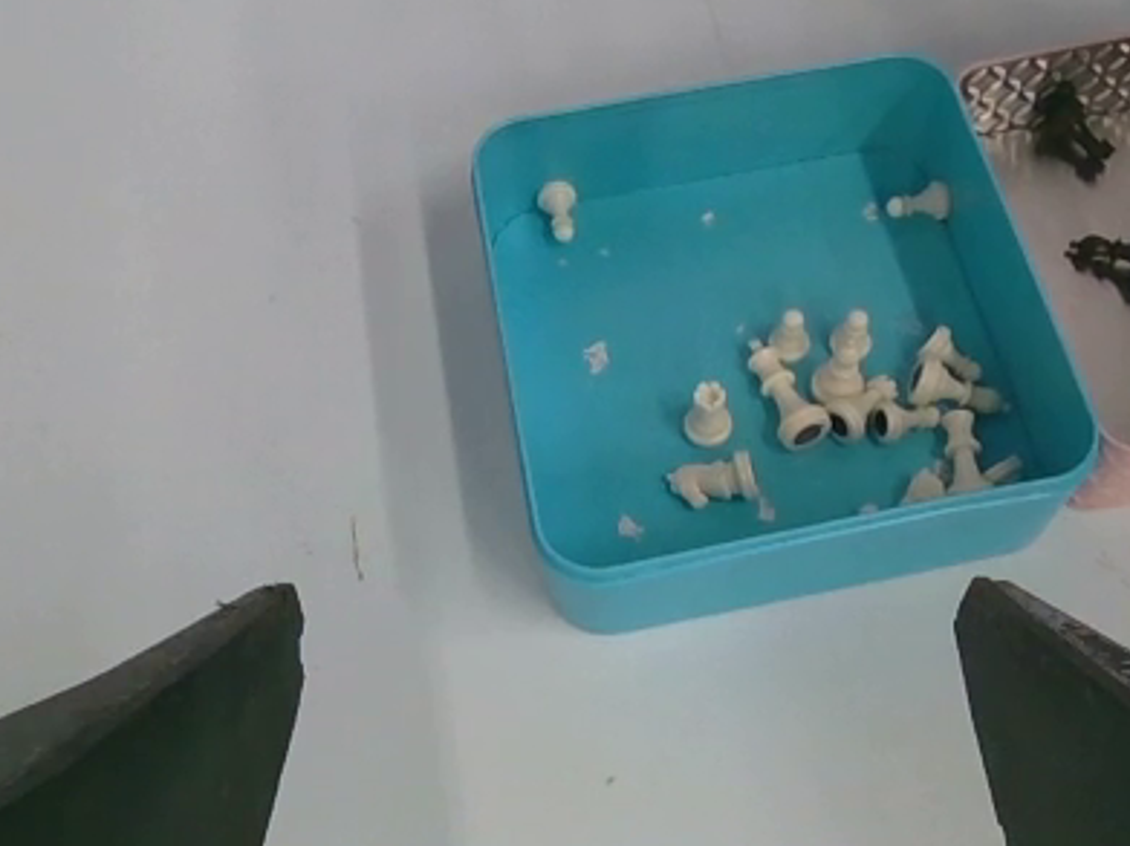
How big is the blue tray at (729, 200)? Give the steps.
True span ≈ 19.5 cm
Opposite edges: (509, 387), (1037, 288)
Apparent span = sqrt((1037 - 509)^2 + (387 - 288)^2) = 537 px
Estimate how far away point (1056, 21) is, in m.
0.51
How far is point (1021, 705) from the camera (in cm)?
12.8
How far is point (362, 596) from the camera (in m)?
0.40
